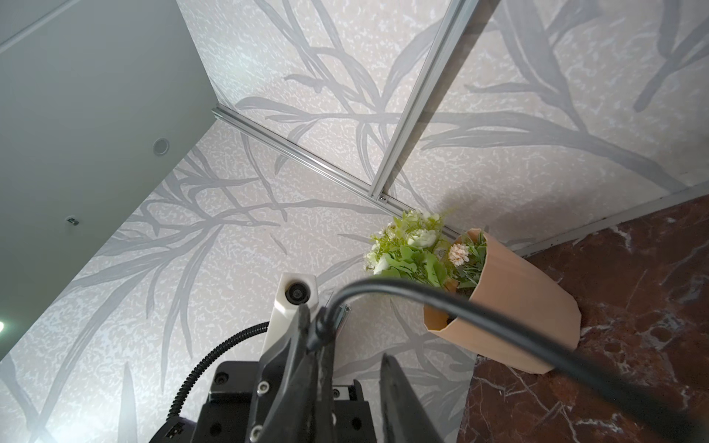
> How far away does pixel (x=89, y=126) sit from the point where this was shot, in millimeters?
1194 mm
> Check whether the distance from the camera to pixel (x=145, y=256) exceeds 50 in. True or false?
false
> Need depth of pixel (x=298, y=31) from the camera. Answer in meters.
0.458 m
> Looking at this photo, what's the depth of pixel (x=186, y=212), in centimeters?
67.7 cm
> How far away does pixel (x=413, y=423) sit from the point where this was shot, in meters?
0.063 m
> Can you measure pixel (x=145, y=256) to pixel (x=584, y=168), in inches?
36.9 in
